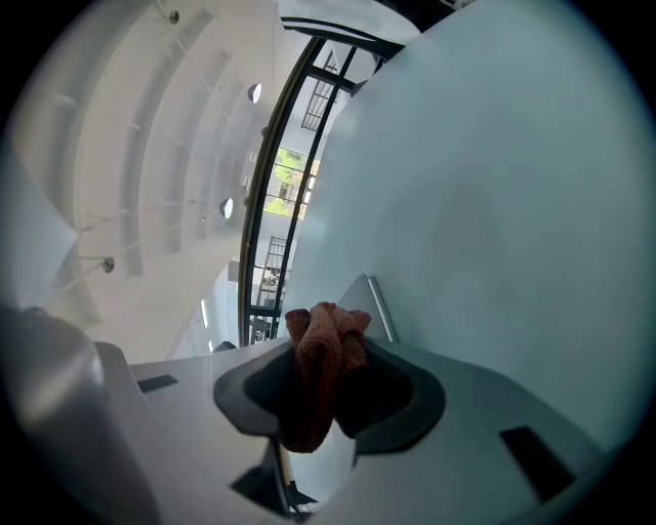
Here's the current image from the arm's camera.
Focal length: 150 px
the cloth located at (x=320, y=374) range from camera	72 mm.
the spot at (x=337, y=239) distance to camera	275 mm.
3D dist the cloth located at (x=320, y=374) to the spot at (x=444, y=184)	157 mm.
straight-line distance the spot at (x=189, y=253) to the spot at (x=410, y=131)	5179 mm.
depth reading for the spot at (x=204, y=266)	3539 mm.
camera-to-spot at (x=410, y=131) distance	136 mm.
